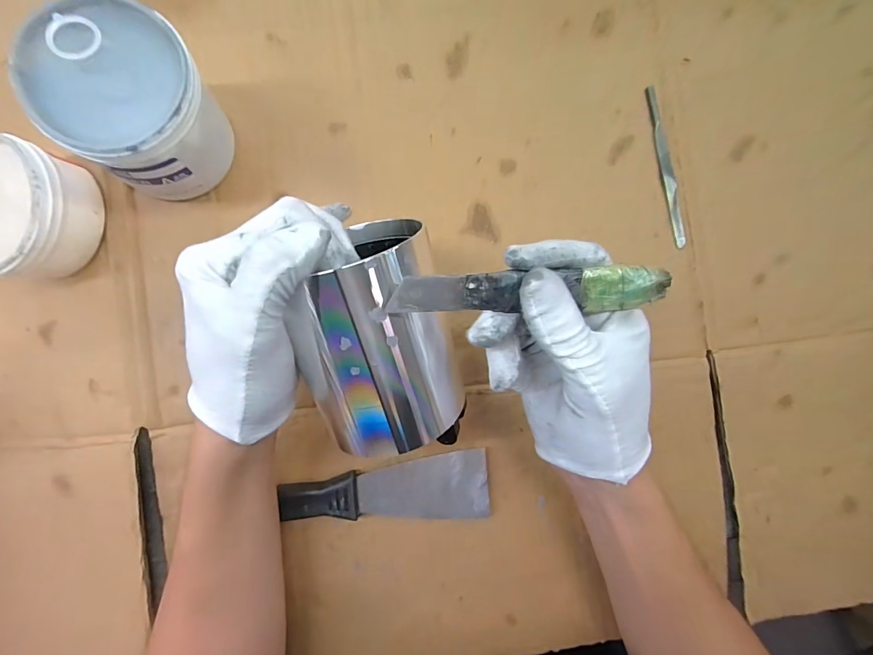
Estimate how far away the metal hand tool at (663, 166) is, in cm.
30.9
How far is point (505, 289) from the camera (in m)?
0.188
